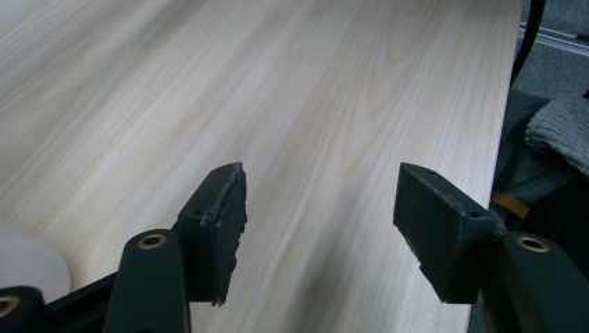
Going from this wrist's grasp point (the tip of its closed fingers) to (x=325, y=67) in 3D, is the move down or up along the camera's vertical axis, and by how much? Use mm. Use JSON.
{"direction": "up", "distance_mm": 70}

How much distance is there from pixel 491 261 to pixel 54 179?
191 mm

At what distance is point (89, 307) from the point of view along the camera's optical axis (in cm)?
6.4

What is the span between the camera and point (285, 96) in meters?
0.179

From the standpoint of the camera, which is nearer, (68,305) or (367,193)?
(68,305)

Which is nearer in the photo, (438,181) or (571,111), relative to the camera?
(438,181)

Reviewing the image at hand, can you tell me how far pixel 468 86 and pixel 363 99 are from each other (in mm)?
66

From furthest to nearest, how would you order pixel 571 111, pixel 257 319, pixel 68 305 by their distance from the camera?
1. pixel 571 111
2. pixel 257 319
3. pixel 68 305

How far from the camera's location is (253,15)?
21.1 cm

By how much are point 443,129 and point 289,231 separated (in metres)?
0.103

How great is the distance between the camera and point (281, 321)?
0.415 ft

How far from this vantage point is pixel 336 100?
0.177 metres

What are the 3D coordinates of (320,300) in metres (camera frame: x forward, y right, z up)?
(0.130, 0.011, -0.058)

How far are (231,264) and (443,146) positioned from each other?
0.132 m

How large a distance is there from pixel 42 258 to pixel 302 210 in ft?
0.384

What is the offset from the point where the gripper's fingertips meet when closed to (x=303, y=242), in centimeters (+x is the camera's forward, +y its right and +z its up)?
(2.7, -0.5, -2.8)

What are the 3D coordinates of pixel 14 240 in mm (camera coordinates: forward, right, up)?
(135, -126, -33)

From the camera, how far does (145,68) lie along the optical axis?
190 mm

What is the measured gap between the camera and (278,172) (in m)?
0.157

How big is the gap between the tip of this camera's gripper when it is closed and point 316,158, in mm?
48

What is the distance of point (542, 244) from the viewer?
6.5cm

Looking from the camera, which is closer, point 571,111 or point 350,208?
point 350,208

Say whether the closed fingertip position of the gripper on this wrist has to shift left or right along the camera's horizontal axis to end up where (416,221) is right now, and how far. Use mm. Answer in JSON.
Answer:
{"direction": "right", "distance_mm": 26}

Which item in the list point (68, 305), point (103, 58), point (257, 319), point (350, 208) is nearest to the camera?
point (68, 305)

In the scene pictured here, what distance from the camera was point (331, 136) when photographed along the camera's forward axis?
166 mm

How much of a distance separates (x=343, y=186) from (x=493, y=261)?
8.8 cm

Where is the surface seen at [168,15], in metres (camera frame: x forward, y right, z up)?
(0.212, -0.089, 0.107)
